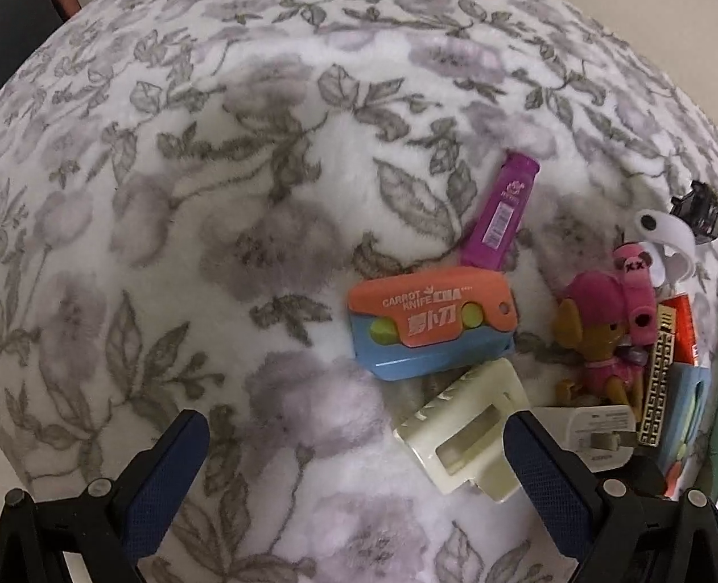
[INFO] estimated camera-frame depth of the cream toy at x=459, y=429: 11.9 cm
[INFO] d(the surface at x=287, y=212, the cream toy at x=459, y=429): 12.8 cm
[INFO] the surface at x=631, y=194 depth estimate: 18.7 cm
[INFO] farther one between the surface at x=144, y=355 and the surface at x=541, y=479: the surface at x=144, y=355
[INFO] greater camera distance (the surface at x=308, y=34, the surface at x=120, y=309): the surface at x=308, y=34
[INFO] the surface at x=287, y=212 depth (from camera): 17.1 cm
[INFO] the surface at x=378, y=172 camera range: 17.9 cm
